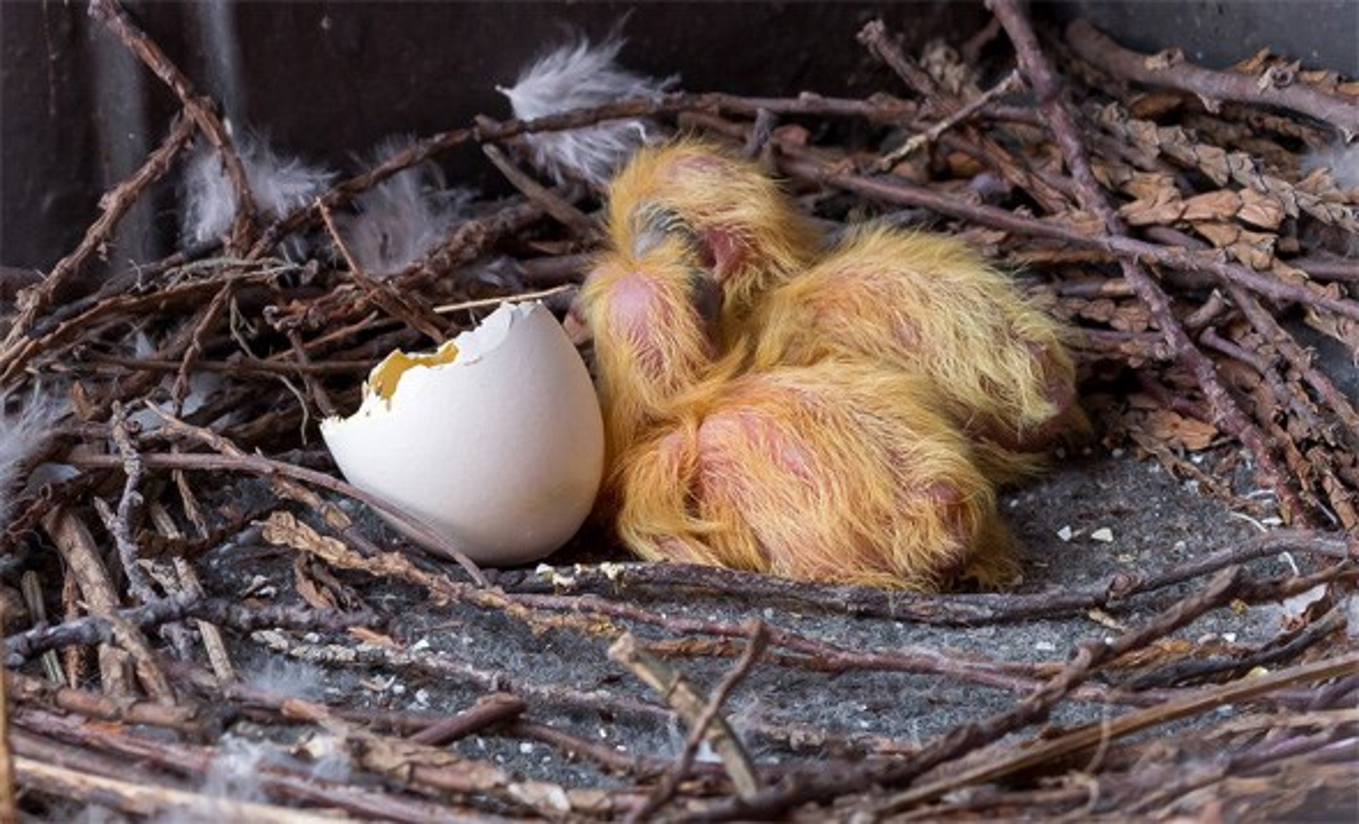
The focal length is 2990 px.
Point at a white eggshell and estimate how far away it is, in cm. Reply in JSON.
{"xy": [484, 440], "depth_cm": 32.4}
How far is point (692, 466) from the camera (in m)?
0.336
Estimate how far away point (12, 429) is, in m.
0.337
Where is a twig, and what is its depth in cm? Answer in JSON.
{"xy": [312, 479], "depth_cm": 32.1}
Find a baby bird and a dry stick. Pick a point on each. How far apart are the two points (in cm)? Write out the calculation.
Baby bird: pixel (858, 298), depth ≈ 34.9 cm
Dry stick: pixel (576, 120), depth ≈ 37.9 cm
Difference across the image ≈ 4.1 cm
Depth difference = 37.9 - 34.9 = 3.0 cm
Distance = sqrt(difference across the image^2 + depth difference^2) = sqrt(4.1^2 + 3.0^2) = 5.1 cm
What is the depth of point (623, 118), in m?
0.384
